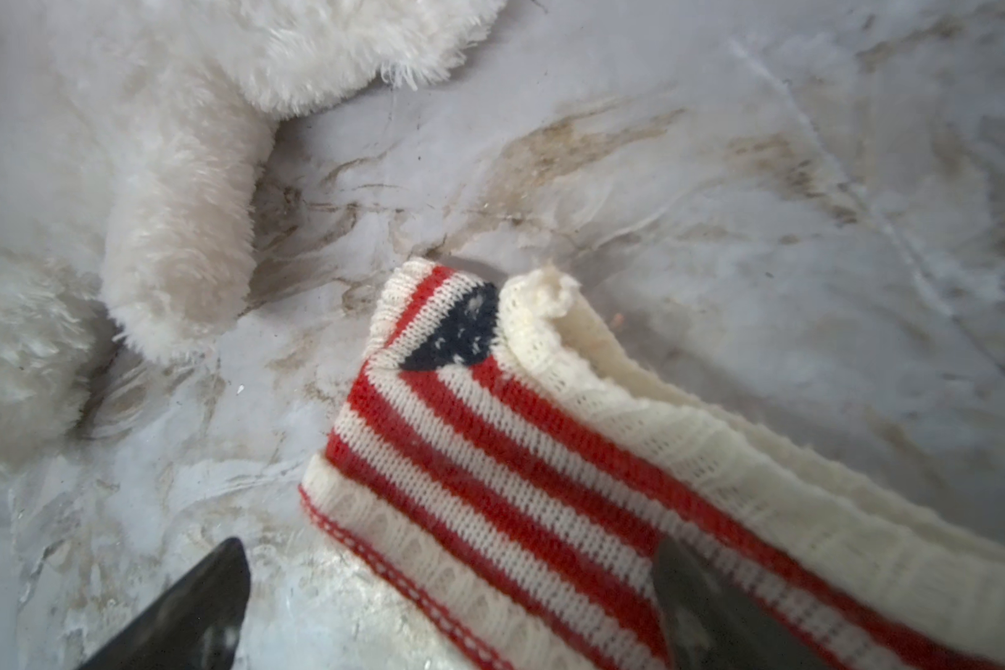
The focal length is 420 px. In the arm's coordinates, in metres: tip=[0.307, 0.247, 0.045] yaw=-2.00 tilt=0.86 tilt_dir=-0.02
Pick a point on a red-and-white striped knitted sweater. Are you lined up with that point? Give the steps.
Red-and-white striped knitted sweater: pixel (517, 460)
Spot straight below the gripper: (475, 544)
Offset right in the picture ≈ 0.012 m
Offset up in the picture ≈ 0.020 m
Picture right, in the arm's axes = (cos(yaw), sin(yaw)) = (cos(-2.00), sin(-2.00)) = (-0.416, -0.909)
Picture up, in the arm's axes = (-sin(yaw), cos(yaw)) = (0.909, -0.416)
Move = offset right * picture right + offset up * picture up = 0.012 * (-0.416, -0.909) + 0.020 * (0.909, -0.416) = (0.013, -0.019) m
New position = tip + move = (0.307, 0.247) + (0.013, -0.019) = (0.320, 0.228) m
Length of the move = sqrt(0.013^2 + (-0.019)^2) = 0.023 m
Lined up (within 0.02 m)? 0.023 >= 0.02, so no
